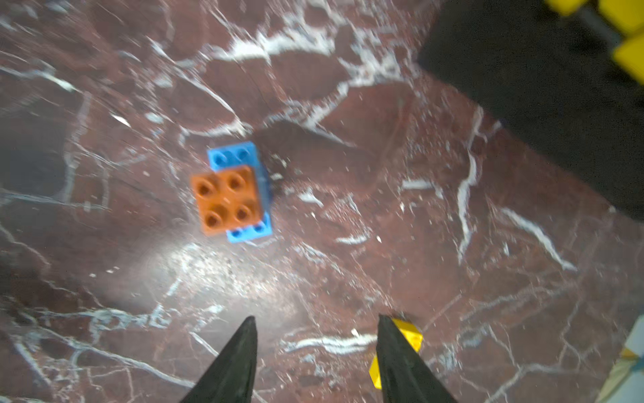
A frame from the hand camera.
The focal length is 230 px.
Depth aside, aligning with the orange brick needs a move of 2 inches to the left and 1 inch up.
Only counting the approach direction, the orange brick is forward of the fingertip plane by 2 inches.
